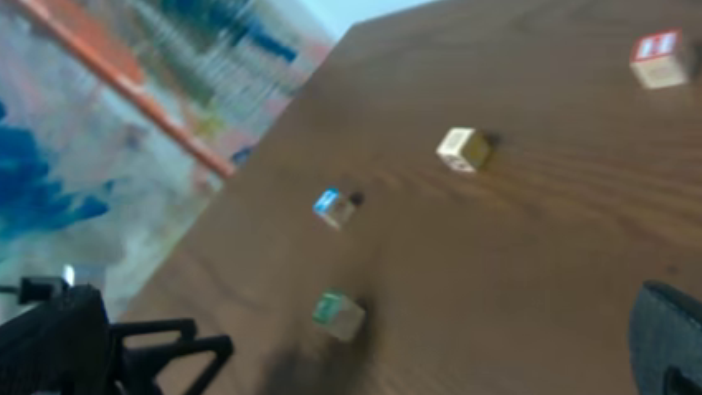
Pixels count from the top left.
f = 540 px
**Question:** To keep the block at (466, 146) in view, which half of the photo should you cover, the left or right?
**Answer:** left

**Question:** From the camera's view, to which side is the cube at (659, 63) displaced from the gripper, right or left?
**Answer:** right

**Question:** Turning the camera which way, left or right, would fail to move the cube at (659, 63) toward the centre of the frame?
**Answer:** left

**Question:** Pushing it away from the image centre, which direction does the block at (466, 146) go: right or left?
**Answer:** right

